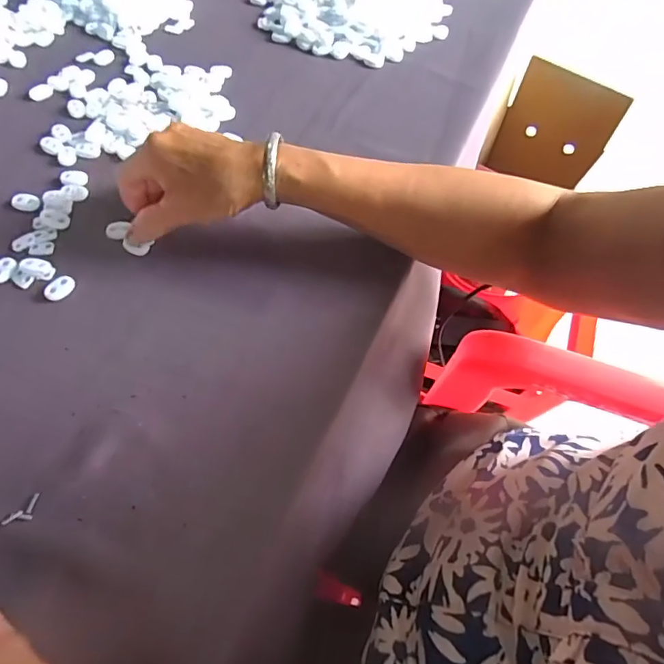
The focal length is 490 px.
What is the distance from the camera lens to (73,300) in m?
0.373

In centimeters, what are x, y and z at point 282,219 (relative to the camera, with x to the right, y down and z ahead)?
(-4.3, -9.7, 42.3)

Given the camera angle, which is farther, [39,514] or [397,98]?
[397,98]

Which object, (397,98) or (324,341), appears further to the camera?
(397,98)

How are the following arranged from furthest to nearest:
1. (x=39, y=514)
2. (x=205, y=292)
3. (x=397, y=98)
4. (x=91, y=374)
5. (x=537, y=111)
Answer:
(x=537, y=111) > (x=397, y=98) > (x=205, y=292) > (x=91, y=374) > (x=39, y=514)

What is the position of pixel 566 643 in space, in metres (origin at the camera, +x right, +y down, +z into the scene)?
(0.103, 0.137, 0.216)

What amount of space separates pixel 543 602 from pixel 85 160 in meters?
0.490

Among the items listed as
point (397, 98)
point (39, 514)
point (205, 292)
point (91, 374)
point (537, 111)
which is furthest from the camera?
point (537, 111)

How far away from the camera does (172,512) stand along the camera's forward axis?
0.296 metres

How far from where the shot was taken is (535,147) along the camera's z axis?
3.661ft

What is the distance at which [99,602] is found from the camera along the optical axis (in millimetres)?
269

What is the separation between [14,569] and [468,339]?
35.8 centimetres

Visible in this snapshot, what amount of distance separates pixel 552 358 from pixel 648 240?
0.127m

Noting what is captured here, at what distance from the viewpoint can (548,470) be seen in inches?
12.77

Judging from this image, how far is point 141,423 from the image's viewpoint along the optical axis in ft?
1.073

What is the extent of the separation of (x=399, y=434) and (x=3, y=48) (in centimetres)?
57.9

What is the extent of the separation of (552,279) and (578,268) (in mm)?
19

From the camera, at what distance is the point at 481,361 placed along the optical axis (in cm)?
41.4

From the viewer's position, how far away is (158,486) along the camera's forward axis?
304 millimetres

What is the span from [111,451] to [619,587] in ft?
0.945

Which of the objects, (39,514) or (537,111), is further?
(537,111)

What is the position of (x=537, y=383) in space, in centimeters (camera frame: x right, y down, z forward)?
(17.2, 4.3, 41.1)

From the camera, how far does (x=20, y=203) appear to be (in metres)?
0.417
